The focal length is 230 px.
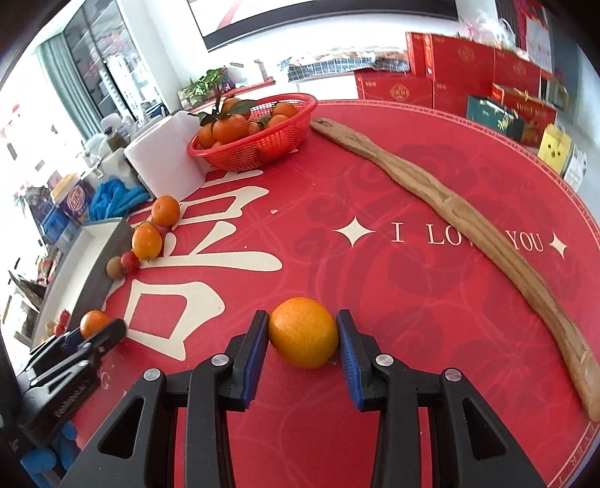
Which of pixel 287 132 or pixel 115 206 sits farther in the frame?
pixel 115 206

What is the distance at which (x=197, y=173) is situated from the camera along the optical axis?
25.8 cm

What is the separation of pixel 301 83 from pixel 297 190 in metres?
1.41

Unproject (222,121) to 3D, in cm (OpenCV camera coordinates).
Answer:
(-8.7, -14.8, 21.3)

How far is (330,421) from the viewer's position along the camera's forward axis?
9.7cm

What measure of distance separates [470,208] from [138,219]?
1.280 ft

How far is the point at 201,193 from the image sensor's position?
25.4cm

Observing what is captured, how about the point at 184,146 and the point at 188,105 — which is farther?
the point at 188,105

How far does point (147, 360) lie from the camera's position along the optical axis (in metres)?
0.14

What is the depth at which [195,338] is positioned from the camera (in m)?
0.14

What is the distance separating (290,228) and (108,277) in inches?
8.92

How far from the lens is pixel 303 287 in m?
0.15

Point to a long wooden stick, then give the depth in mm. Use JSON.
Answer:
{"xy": [468, 222], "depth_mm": 134}

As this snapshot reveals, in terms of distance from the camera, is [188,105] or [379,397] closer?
[379,397]

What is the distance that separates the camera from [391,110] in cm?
28.2

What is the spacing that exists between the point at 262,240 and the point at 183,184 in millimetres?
153

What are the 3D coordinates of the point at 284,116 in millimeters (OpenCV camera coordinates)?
(-22, -170, 244)

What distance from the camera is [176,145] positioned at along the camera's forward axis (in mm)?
219
